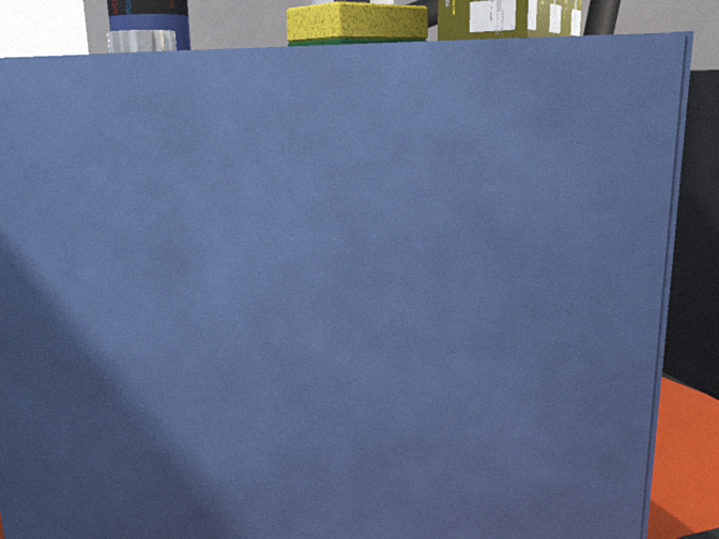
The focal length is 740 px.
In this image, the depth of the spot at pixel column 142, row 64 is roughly 20.1 inches.
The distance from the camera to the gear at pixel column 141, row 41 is 23.4 inches.
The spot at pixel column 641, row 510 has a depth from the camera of 20.9 inches.
